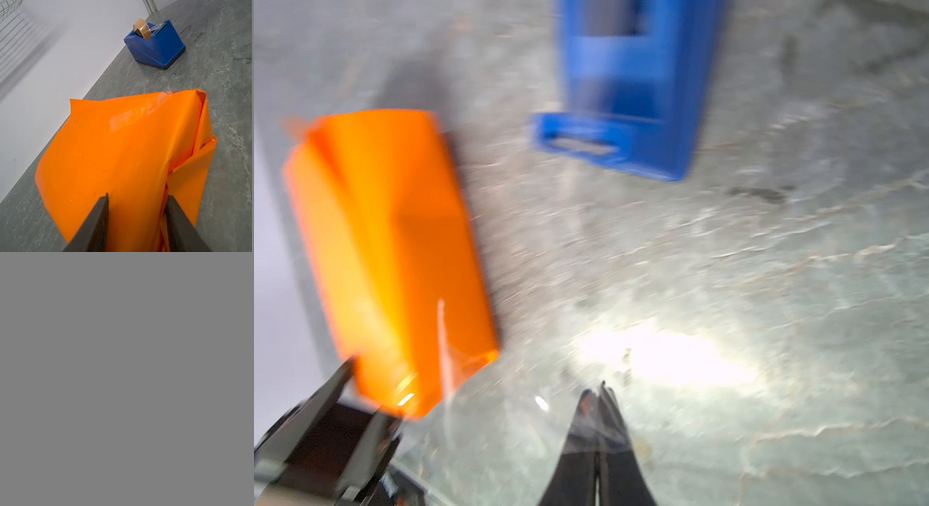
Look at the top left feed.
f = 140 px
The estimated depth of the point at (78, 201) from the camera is 0.124 m.
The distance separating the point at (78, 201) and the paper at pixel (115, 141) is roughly 0.056 m.
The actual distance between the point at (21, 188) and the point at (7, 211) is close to 0.054 m.
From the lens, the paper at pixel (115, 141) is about 0.134 m away.
